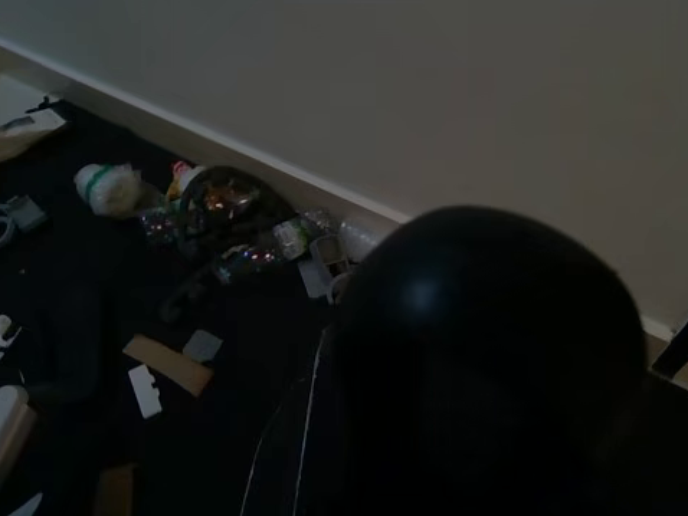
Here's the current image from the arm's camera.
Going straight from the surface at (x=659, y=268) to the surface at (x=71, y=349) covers 25.5 inches.
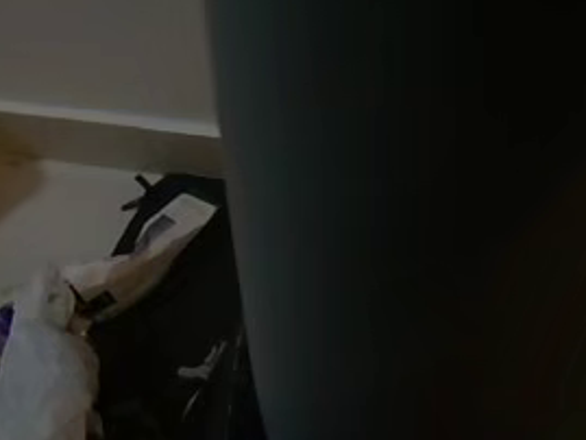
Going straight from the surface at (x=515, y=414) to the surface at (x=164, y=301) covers 31.5 inches.
